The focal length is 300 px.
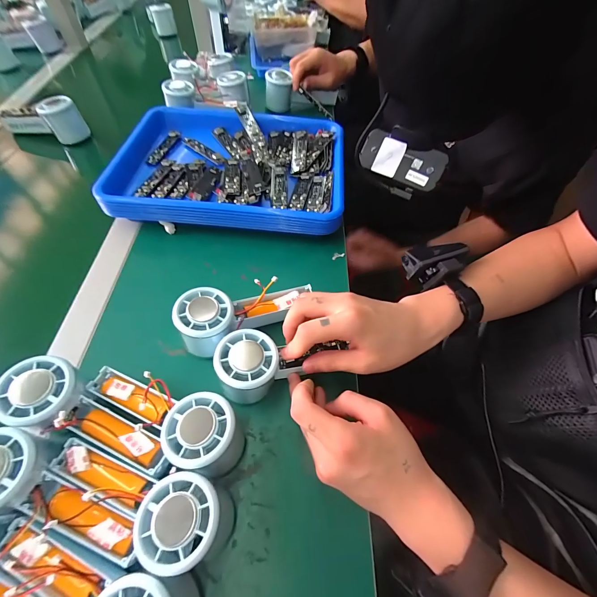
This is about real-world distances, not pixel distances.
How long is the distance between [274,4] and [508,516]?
122.4 cm

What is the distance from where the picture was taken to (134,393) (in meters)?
0.280

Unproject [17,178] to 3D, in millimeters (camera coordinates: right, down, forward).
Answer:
(-1909, -813, 2064)

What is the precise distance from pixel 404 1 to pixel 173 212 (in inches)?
12.64

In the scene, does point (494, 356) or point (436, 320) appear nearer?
point (436, 320)

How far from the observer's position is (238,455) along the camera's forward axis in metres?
0.283

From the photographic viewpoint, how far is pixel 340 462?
8.79 inches

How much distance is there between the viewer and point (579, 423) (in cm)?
28.1

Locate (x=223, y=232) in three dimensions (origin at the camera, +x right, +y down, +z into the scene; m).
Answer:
(-0.105, -0.093, 0.427)

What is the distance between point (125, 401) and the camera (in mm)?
275

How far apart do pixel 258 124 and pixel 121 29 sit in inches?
37.69

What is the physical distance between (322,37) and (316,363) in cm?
95.5

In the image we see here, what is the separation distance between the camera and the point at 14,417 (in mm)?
240

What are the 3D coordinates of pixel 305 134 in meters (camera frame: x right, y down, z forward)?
(0.012, -0.268, 0.496)

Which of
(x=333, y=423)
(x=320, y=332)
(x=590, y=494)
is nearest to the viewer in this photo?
(x=333, y=423)

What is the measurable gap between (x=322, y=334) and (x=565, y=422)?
0.250 m

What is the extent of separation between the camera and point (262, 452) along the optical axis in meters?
0.286

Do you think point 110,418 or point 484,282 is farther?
point 484,282

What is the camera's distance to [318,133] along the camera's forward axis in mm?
516

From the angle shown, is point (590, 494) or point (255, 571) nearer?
point (255, 571)

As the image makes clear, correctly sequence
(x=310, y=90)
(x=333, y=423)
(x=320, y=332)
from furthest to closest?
(x=310, y=90) > (x=320, y=332) > (x=333, y=423)

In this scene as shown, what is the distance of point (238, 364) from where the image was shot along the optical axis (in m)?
0.269

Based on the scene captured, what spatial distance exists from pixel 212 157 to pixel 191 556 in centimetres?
48.7
